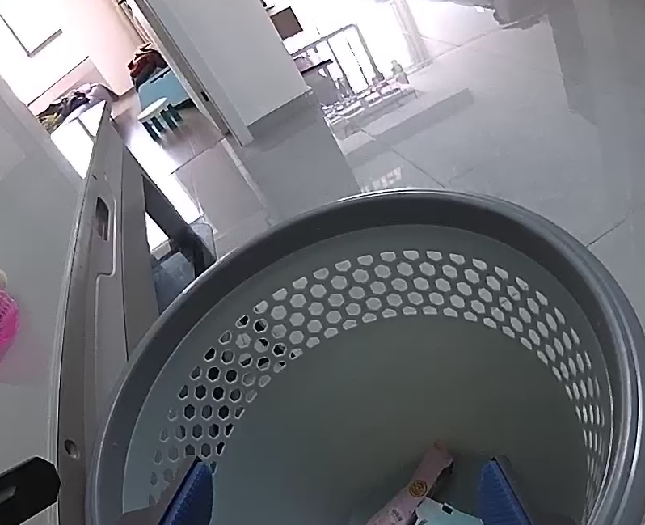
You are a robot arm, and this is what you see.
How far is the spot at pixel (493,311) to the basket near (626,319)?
12 centimeters
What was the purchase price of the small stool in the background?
The photo cannot show that.
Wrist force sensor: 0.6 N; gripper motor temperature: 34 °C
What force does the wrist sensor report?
0.6 N
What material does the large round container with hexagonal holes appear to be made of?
It appears to be made of plastic.
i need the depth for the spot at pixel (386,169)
Close to 171 centimeters.
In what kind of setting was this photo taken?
It appears to be an indoor space with a glossy tiled floor.
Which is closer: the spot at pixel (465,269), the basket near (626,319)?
That's the basket near (626,319).
